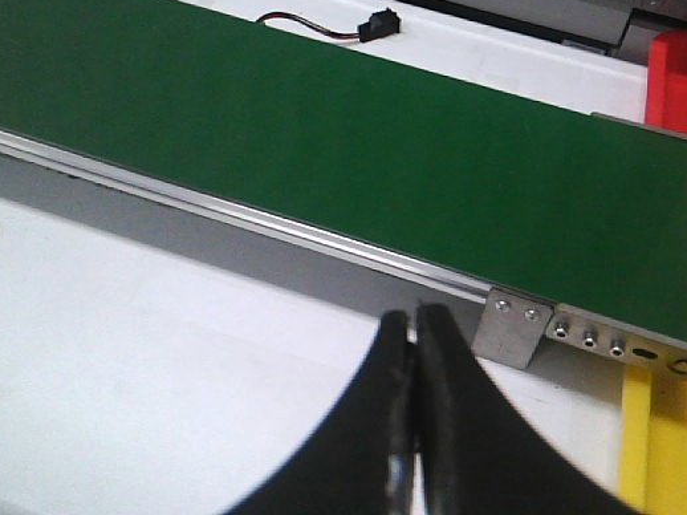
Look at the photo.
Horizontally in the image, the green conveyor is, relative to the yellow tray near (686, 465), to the left.
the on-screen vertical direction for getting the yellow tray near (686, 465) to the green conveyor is up
